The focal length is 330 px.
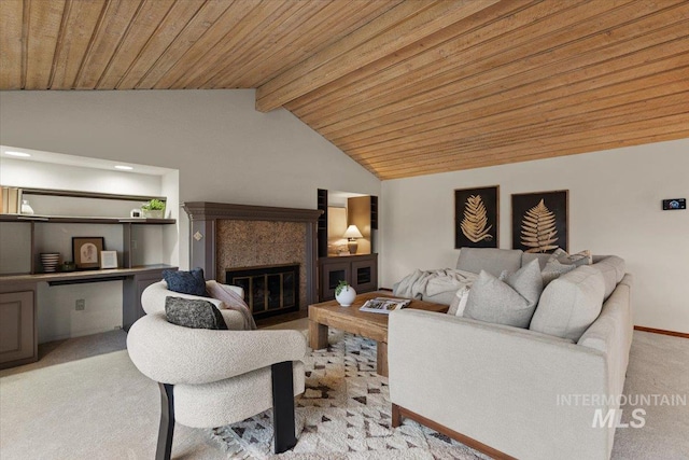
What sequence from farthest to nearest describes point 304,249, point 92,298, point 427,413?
point 304,249
point 92,298
point 427,413

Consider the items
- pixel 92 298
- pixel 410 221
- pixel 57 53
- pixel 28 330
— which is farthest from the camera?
pixel 410 221

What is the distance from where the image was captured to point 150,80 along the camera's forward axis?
11.8 feet

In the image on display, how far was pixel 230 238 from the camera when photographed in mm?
4336

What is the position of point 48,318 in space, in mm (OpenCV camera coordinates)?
(-3264, 975, 3699)

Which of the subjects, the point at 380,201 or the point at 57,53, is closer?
the point at 57,53

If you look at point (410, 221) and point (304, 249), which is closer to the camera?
point (304, 249)

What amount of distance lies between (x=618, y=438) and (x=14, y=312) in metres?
4.71

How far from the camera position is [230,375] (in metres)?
1.61

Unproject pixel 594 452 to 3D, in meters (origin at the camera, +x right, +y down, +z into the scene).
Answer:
(0.99, 0.88, 1.32)

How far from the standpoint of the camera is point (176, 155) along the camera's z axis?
4113mm

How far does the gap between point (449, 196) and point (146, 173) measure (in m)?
4.75

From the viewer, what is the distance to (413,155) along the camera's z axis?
562 centimetres

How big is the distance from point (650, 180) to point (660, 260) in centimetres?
98

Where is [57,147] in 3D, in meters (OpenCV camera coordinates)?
(-2.87, -0.83, 3.35)

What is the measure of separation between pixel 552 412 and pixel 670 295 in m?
4.01

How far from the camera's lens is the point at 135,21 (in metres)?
2.39

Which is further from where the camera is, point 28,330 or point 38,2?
point 28,330

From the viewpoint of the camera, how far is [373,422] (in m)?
2.10

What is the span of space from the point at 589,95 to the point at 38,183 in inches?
234

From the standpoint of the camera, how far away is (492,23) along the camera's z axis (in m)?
2.93

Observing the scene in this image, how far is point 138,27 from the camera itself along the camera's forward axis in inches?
98.0

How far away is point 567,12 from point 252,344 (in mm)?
3348
